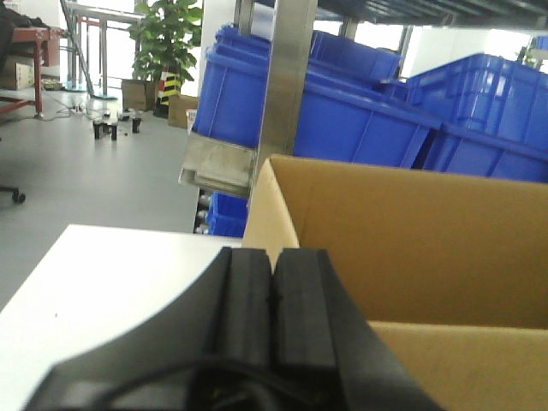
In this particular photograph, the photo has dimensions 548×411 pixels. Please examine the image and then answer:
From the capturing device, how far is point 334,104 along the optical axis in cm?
77.7

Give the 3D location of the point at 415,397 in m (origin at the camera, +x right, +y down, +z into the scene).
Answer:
(0.022, 0.031, 0.063)

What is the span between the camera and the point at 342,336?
0.078m

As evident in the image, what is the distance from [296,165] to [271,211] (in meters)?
0.106

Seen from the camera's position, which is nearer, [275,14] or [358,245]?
[358,245]

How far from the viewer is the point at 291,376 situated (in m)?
0.071

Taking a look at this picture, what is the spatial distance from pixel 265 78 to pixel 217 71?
0.300 ft

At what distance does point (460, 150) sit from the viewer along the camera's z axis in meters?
0.818

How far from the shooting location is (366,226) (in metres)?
0.474

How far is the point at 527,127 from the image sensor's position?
852mm

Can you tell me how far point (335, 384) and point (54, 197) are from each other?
277.3 cm

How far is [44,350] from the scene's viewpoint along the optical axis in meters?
0.483

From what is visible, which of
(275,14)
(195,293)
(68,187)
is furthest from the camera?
(68,187)

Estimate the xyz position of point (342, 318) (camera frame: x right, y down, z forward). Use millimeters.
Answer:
(16, 26, 83)

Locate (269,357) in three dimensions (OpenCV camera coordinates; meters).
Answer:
(0.001, 0.030, 0.075)

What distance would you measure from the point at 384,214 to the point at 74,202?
238.9cm

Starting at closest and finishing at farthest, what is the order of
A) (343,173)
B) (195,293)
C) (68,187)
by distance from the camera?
1. (195,293)
2. (343,173)
3. (68,187)

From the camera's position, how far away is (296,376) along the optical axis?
7.1cm

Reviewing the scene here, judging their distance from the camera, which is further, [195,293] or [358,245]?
[358,245]

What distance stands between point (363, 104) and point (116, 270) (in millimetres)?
507

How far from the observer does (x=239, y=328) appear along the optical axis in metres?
0.081

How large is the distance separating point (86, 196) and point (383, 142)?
223.6 centimetres

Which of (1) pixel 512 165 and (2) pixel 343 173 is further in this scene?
(1) pixel 512 165
